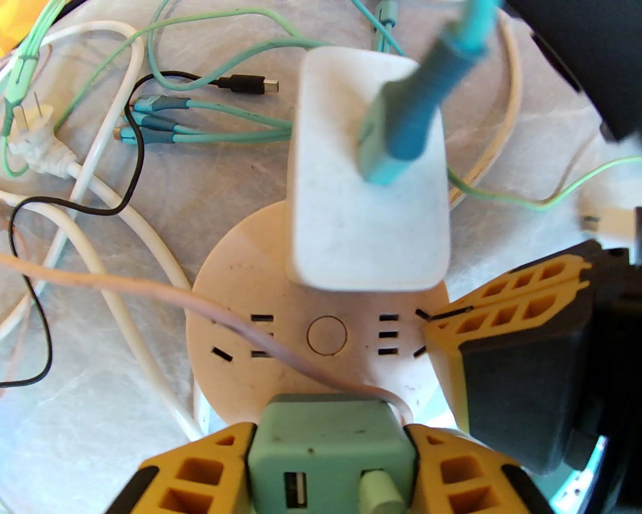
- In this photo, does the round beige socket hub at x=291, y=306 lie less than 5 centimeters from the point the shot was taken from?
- No.
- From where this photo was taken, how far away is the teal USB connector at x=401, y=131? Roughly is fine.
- Approximately 6 centimeters.
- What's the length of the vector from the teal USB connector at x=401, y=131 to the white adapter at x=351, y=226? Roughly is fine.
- Approximately 2 centimeters.
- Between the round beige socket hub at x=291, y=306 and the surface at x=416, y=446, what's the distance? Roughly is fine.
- Approximately 6 centimeters.
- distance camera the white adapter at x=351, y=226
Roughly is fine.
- Approximately 6 centimeters.
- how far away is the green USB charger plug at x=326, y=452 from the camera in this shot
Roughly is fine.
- Approximately 7 centimeters.
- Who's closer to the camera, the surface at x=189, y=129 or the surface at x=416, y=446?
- The surface at x=416, y=446.
